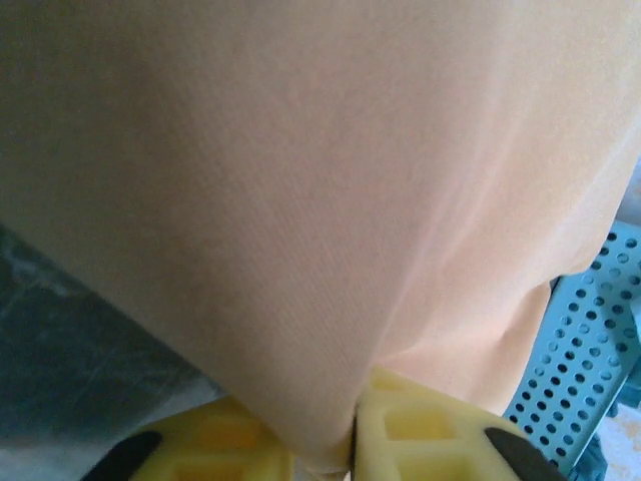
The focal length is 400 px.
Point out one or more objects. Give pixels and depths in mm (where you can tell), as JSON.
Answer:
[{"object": "basket", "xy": [591, 340], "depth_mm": 366}, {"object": "shirt", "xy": [331, 200]}]

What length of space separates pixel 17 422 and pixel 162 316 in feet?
0.097

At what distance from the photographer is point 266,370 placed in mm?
65

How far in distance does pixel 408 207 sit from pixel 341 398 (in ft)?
0.144

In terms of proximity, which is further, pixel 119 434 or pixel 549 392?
pixel 549 392

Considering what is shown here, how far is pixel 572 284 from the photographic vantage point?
37.9cm

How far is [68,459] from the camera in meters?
0.071

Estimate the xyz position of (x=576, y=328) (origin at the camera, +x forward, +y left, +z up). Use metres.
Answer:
(0.375, -0.251, -0.083)

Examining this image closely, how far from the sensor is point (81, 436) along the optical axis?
0.071 m

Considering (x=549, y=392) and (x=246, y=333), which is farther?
(x=549, y=392)

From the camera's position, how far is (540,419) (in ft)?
1.285

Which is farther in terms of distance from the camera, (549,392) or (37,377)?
(549,392)

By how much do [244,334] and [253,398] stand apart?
12mm

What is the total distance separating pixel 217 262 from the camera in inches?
2.30

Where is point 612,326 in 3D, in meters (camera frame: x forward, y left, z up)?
(0.359, -0.273, -0.078)

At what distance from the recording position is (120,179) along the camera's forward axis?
0.052 metres

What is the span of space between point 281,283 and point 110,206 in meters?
0.028

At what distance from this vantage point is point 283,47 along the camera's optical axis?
6.3 cm
